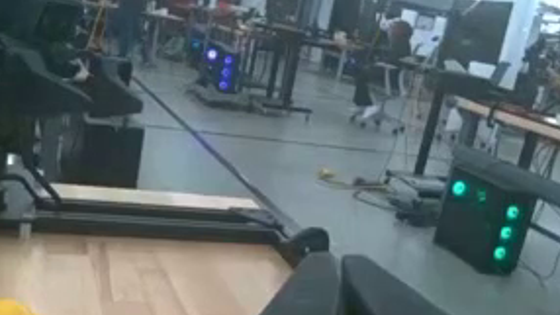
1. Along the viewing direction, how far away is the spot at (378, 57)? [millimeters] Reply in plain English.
Relative to the camera, the spot at (378, 57) sits at a depth of 5499 mm.
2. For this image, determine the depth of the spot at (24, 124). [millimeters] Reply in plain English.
The distance from the camera to the spot at (24, 124) is 701 mm.
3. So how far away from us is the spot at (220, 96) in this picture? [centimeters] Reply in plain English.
The spot at (220, 96) is at a depth of 568.6 cm.
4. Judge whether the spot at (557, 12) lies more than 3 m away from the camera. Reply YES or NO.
YES
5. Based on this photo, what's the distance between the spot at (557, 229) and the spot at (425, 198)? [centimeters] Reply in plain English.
The spot at (557, 229) and the spot at (425, 198) sit about 83.8 cm from each other.
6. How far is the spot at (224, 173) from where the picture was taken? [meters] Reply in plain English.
The camera is separated from the spot at (224, 173) by 4.180 m.
